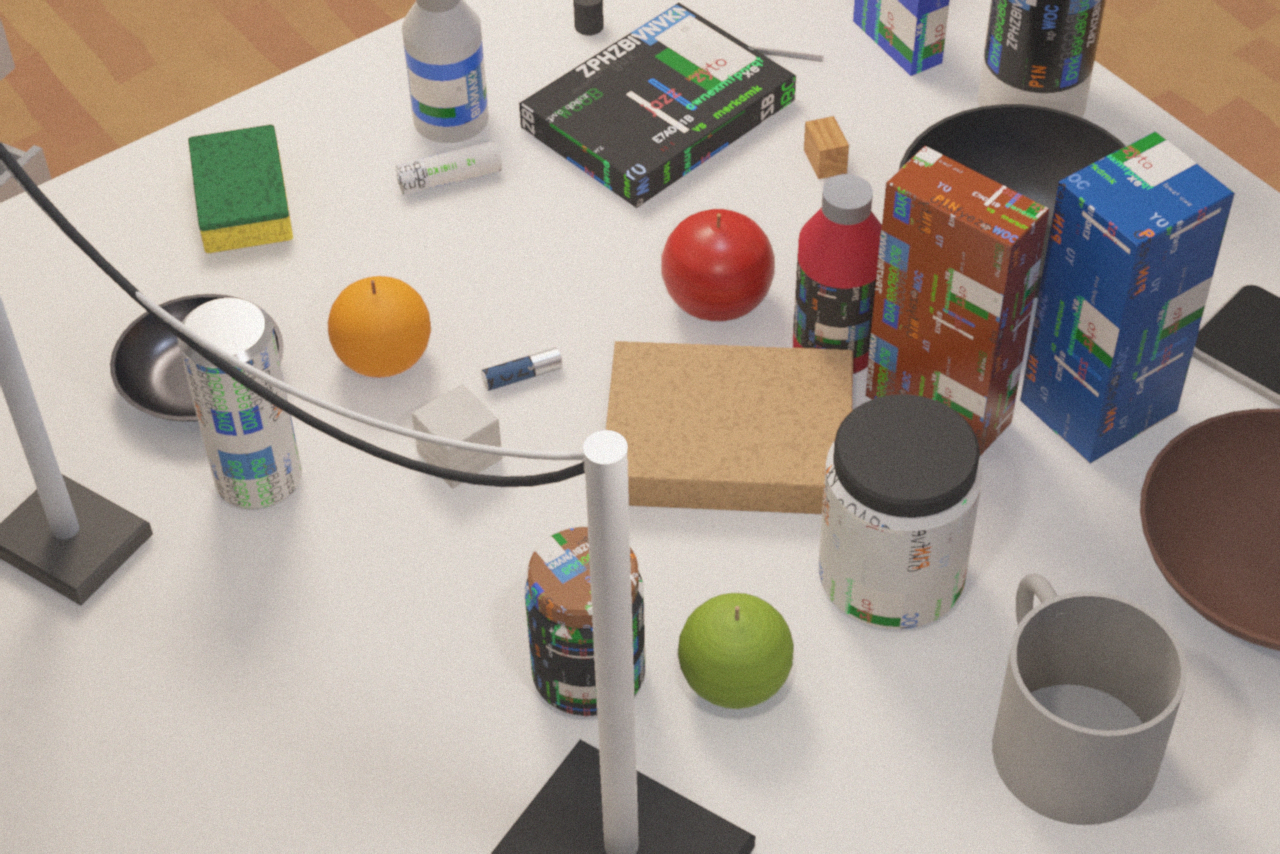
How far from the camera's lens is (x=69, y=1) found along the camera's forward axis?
276.5cm

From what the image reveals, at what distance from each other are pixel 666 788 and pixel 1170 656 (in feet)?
0.896

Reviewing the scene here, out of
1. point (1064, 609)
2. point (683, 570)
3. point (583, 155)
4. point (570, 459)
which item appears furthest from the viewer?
point (583, 155)

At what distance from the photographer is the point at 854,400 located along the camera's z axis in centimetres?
134.4

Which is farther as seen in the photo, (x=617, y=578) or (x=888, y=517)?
(x=888, y=517)

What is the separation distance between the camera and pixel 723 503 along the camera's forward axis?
1282 millimetres

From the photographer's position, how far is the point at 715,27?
1548 mm

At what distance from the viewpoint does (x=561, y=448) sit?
1322mm

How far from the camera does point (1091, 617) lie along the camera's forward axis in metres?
1.150

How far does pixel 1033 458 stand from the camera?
1311 mm

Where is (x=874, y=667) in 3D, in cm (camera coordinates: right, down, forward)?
(13.2, 13.5, 121.3)

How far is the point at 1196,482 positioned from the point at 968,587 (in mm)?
153

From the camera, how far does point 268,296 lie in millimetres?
1411

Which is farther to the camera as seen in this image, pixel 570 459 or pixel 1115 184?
pixel 1115 184

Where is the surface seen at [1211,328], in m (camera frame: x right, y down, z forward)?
(0.363, -0.063, 1.369)

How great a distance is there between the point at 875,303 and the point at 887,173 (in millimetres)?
224

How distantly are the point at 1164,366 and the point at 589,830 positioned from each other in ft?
1.462
